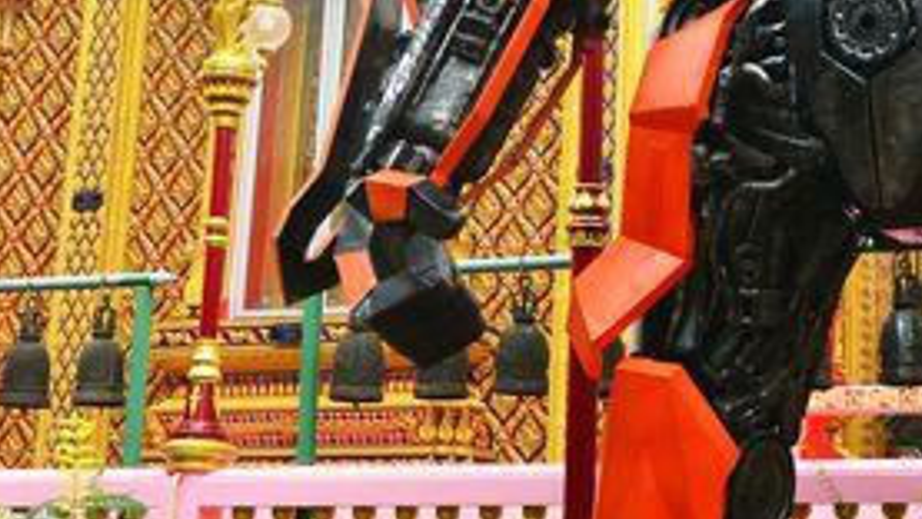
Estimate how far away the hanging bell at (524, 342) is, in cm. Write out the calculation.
Edges: (524, 282), (516, 402)
Actual size ≈ 38.4 cm
Size in pixels = √((524 - 516)² + (402 - 282)²) = 120 px
Focal length ≈ 2400 px
Depth = focal length · actual size / size in pixels = 2400 · 38.4 / 120 = 768.0 cm
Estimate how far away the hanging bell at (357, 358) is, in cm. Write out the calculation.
Edges: (357, 319), (357, 407)
Actual size ≈ 29.1 cm
Size in pixels = 407 - 319 = 88 px
Depth = focal length · actual size / size in pixels = 2400 · 29.1 / 88 = 793.6 cm
